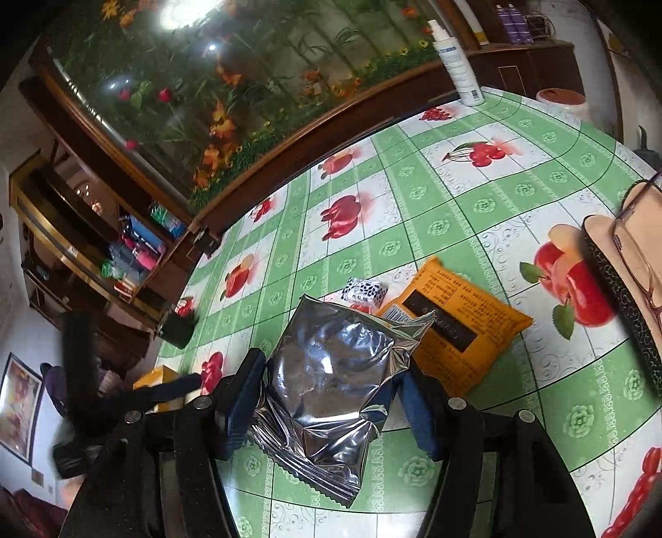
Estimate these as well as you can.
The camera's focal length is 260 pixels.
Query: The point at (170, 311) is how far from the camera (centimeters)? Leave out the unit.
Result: 39.1
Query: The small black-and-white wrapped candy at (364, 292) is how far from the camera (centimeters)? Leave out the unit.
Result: 20.8
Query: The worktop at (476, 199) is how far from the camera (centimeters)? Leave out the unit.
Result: 20.9
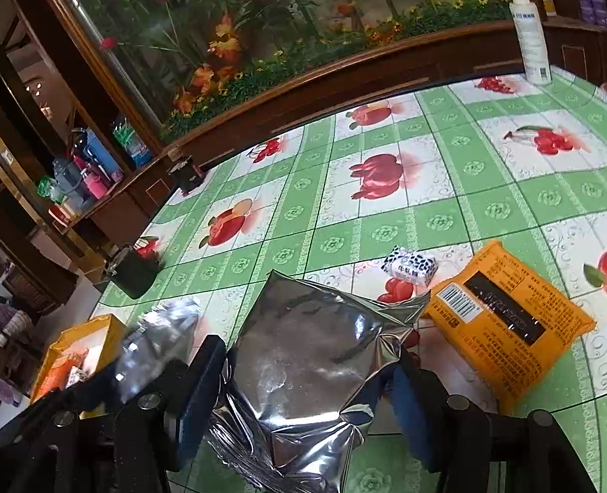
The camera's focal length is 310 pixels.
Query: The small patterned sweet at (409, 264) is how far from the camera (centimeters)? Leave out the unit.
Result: 20.6
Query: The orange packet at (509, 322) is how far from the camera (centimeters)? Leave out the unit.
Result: 13.9
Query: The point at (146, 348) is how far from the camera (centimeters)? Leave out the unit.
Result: 16.2
